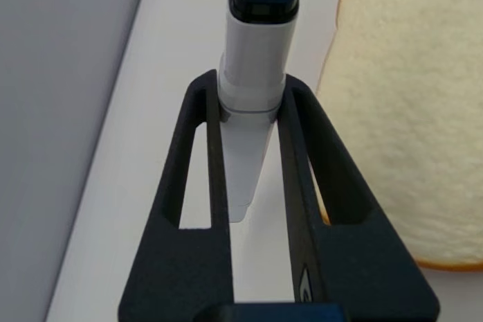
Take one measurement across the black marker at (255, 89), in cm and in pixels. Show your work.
Physical span ~ 1.7 cm
Edges: (216, 84), (282, 94)
Span in pixels = sqrt((282 - 216)**2 + (94 - 84)**2) = 67 px
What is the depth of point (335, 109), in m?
0.222
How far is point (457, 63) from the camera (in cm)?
19.3
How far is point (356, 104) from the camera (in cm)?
21.7
